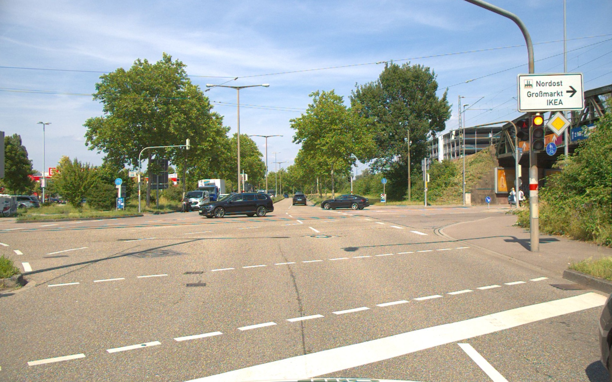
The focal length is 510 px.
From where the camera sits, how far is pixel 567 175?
60.9 ft

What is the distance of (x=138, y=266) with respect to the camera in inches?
397

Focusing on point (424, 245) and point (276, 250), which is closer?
point (276, 250)

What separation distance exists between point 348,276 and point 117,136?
39.0 m

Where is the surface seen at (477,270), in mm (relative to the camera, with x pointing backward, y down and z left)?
(-9749, 1489, -3162)

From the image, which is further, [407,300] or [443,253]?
[443,253]

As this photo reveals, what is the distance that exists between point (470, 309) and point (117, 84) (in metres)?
44.4

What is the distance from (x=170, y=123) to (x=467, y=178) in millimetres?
33089

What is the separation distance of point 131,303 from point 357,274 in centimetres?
393

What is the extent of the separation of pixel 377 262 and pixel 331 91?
51971 mm

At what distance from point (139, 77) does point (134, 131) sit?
4687 millimetres

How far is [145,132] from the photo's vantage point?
46479 millimetres

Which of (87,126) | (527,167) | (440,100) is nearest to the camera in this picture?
(87,126)

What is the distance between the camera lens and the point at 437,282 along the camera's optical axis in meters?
8.47

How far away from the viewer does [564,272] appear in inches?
371

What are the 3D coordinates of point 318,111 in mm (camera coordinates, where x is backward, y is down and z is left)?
(-59422, -8461, -868)

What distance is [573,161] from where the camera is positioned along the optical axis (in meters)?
17.5

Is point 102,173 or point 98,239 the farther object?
point 102,173

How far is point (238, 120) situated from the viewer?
43.8m

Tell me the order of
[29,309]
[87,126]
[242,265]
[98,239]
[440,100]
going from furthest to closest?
[440,100]
[87,126]
[98,239]
[242,265]
[29,309]

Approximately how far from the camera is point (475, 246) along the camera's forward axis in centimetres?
1380

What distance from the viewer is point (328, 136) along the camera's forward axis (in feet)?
188

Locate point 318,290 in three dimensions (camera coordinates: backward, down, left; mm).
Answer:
(-7780, 1478, -121)
